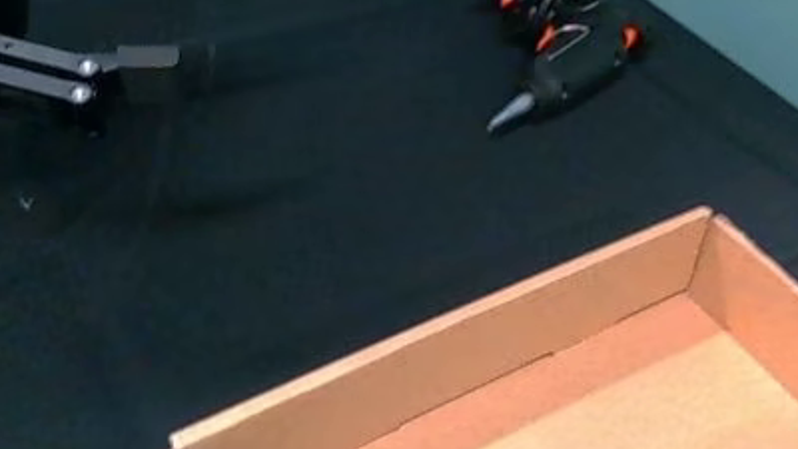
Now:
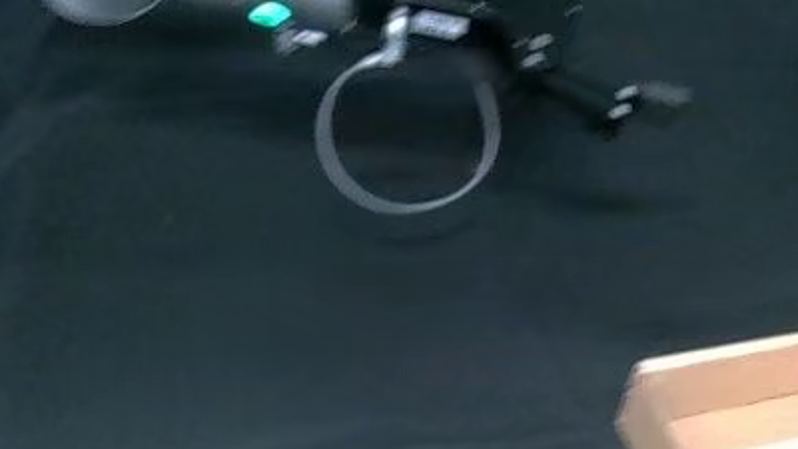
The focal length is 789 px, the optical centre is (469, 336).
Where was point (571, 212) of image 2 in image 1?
[155, 232]
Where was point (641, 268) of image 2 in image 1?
[246, 284]
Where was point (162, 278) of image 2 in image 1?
out of view
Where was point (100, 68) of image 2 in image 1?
out of view
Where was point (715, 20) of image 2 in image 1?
out of view
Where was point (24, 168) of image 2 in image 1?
out of view
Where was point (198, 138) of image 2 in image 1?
out of view
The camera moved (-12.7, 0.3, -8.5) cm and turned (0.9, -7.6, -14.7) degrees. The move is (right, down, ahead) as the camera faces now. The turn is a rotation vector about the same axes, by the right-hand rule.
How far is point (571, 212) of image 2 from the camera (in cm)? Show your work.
In image 1: (155, 232)
Lens distortion: small
Without the rotation = (155, 232) rotated by (-0.9, 7.6, 14.7) degrees = (303, 188)
Disparity in x = 303 − 571 = -268 px
Pixels from centre = 303 − 469 = -166 px
Depth = (focal length × move right − pixels from centre × move ahead) ÷ disparity = (789 × (-12.7) − (-166) × (-8.5)) ÷ (-268) = (-10020.3 − 1411) ÷ (-268) = -11431.3 ÷ (-268) = 42.7 cm
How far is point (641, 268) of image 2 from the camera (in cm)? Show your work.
In image 1: (246, 284)
Lens distortion: small
Without the rotation = (246, 284) rotated by (-0.9, 7.6, 14.7) degrees = (373, 257)
Disparity in x = 373 − 641 = -268 px
Pixels from centre = 373 − 469 = -96 px
Depth = (focal length × move right − pixels from centre × move ahead) ÷ disparity = (789 × (-12.7) − (-96) × (-8.5)) ÷ (-268) = (-10020.3 − 816) ÷ (-268) = -10836.3 ÷ (-268) = 40.4 cm
